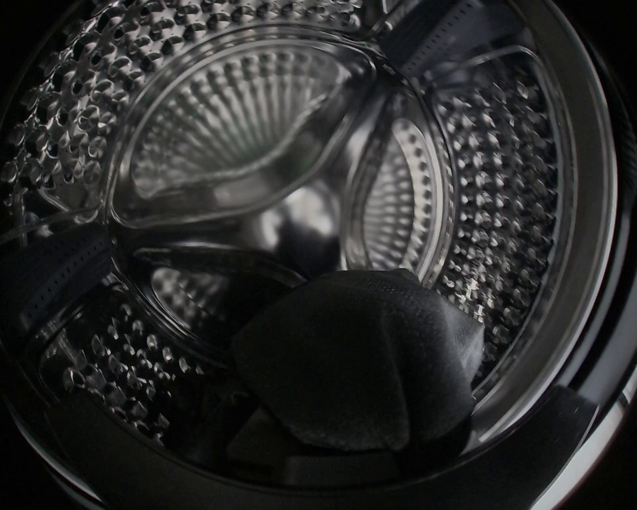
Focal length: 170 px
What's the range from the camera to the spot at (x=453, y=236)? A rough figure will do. Close to 245 millimeters.
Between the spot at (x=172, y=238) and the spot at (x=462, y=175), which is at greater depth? It would be the spot at (x=462, y=175).
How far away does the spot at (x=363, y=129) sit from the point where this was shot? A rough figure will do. Roughly 160 millimeters from the viewpoint.
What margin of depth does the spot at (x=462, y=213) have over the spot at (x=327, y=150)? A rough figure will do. Depth difference is 72 millimeters.
